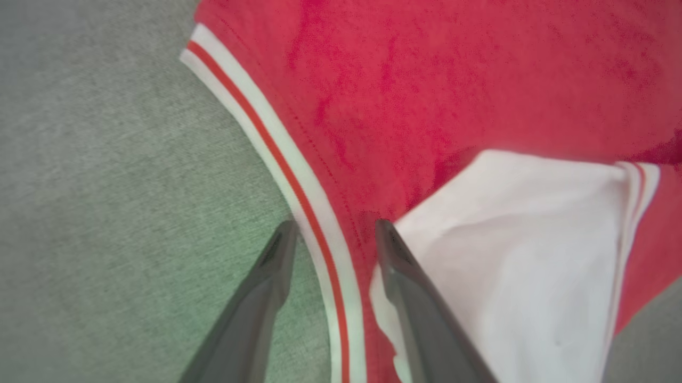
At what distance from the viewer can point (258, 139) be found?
10.4 cm

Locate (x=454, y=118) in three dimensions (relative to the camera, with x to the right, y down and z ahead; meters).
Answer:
(0.052, -0.030, 0.115)

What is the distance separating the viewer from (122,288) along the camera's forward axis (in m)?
0.106

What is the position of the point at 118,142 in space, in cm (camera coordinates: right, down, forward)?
(-8.7, -1.7, 10.1)

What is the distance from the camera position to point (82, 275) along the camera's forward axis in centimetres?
10.4

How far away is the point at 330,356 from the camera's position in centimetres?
11.9

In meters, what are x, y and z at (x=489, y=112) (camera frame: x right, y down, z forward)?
(0.069, -0.034, 0.118)

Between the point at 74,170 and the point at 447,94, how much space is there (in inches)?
6.18

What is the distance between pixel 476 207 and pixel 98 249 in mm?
160

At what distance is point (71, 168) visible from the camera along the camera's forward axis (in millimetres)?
100

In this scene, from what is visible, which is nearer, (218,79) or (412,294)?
(412,294)

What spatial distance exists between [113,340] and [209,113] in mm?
106

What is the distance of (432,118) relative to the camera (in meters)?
0.114

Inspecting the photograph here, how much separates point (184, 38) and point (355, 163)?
0.272 feet

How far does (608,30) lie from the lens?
12.4cm

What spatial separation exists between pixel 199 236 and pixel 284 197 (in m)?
0.038

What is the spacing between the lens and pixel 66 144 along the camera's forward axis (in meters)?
0.099

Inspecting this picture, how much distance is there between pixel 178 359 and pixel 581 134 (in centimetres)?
21.6

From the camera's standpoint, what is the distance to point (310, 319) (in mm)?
117

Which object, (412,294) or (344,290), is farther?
(344,290)
